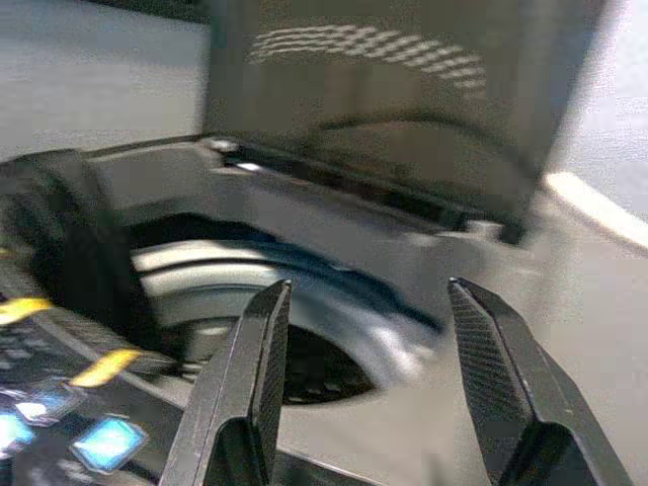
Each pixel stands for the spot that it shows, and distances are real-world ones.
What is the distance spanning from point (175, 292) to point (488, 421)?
50.6 cm

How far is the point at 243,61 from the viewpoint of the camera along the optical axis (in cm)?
46.8

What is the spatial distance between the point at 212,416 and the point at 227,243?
19.18 inches

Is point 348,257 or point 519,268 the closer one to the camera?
point 519,268

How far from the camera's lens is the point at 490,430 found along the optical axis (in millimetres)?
83

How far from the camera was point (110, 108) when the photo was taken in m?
0.613

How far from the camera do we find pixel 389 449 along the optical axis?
6.10 inches

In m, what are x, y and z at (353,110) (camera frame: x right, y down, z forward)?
(0.030, -0.128, 0.416)

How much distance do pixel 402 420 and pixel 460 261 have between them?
189 mm

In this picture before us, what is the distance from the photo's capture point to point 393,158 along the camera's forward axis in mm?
403

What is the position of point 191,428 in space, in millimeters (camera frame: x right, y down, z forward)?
(-22, 31, 67)

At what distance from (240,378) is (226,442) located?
0.011m

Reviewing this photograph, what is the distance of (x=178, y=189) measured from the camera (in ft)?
1.671

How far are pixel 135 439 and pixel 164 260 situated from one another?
40.4cm

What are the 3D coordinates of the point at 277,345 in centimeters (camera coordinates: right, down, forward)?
(-1.0, 2.3, 8.8)

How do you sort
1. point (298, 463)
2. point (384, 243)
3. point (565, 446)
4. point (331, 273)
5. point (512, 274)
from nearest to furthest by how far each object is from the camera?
point (565, 446), point (298, 463), point (512, 274), point (384, 243), point (331, 273)

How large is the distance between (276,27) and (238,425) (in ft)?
1.461

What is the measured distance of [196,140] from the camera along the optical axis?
519 mm

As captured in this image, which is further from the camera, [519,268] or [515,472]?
[519,268]

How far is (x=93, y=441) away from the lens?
14.8 cm

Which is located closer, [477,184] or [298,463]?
[298,463]

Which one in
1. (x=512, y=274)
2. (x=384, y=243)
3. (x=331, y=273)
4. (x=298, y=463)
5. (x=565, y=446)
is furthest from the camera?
(x=331, y=273)

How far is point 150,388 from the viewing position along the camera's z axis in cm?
17.1
